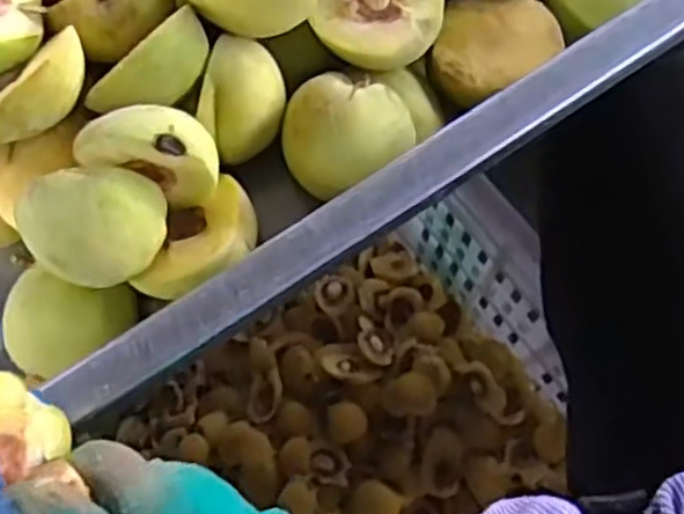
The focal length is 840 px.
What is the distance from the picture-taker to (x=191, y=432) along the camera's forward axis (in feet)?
2.179

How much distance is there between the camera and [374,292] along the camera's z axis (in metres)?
0.665

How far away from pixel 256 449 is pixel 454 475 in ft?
0.478

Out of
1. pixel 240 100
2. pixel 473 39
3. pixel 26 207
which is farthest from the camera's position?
pixel 473 39

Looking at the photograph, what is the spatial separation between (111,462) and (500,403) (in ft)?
1.311

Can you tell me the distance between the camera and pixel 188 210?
351 mm

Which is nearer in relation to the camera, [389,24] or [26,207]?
[26,207]

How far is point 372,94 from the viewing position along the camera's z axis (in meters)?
0.347

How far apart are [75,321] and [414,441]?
1.153 feet

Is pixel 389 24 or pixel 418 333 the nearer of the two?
pixel 389 24

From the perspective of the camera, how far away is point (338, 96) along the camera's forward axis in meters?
0.346

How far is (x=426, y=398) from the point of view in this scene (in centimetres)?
63.3

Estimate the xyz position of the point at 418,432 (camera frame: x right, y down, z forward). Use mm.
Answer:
(56, 129, 634)

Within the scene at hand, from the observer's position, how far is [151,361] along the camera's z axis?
31.6cm

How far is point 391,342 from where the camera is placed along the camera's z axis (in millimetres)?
658

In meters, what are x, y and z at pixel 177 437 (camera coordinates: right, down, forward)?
(-0.129, 0.140, 0.668)

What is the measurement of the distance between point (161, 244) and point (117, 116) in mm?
54

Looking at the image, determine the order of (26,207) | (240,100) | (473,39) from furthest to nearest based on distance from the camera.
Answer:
(473,39), (240,100), (26,207)

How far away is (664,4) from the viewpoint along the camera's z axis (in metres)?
0.358

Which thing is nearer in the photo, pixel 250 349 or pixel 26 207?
pixel 26 207

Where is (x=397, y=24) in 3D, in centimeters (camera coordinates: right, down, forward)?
(2.4, -10.2, 36.4)

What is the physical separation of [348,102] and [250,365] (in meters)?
0.372

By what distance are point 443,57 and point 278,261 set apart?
132mm
